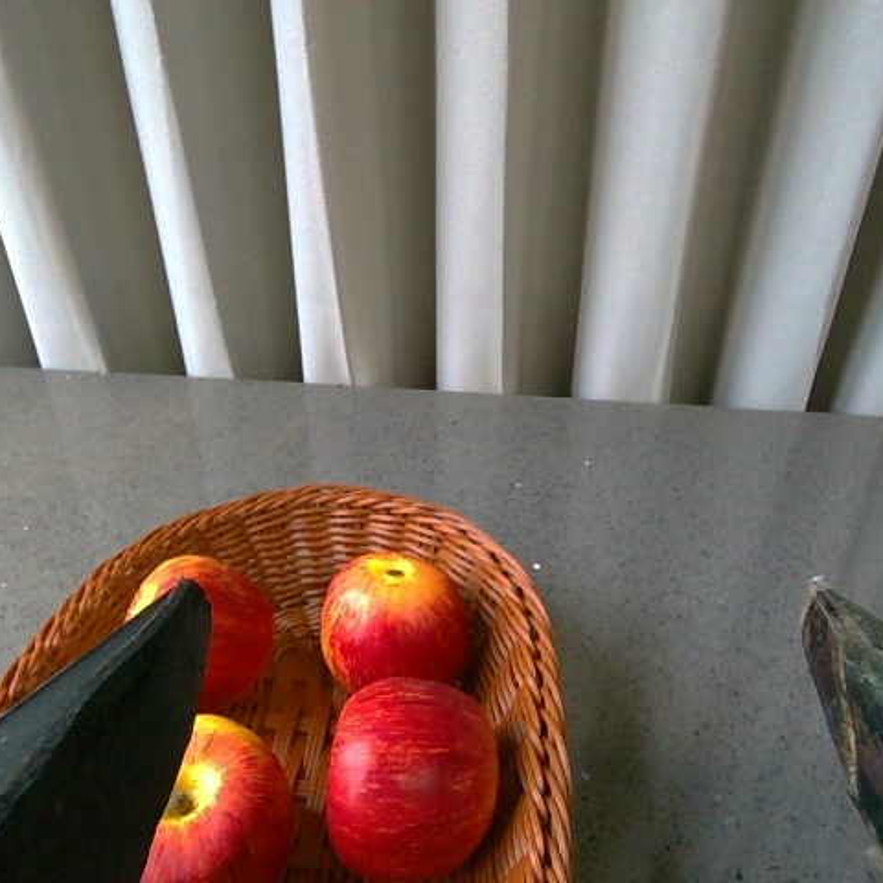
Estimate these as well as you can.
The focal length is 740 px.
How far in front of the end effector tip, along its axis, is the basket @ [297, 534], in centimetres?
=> around 27.3 centimetres
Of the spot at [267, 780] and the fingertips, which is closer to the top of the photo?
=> the fingertips
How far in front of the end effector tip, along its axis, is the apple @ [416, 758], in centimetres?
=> around 9.1 centimetres
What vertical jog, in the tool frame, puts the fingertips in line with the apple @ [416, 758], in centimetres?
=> down by 15.1 centimetres
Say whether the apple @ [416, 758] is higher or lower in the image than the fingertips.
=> lower
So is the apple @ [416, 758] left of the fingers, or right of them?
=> left
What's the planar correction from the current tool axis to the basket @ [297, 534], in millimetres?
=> left by 89 millimetres, down by 188 millimetres
